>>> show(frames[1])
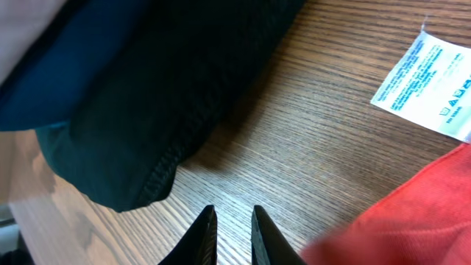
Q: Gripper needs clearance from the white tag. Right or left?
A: Left.
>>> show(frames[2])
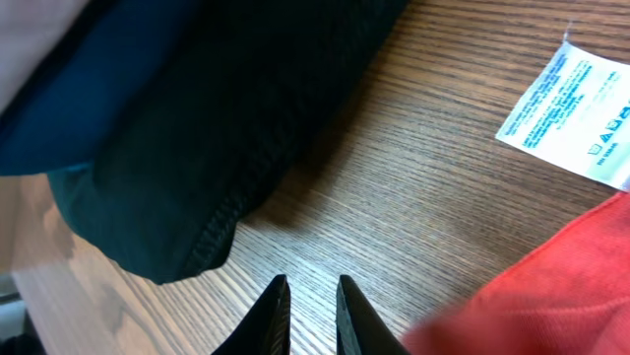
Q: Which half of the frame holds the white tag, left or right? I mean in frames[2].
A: Right.
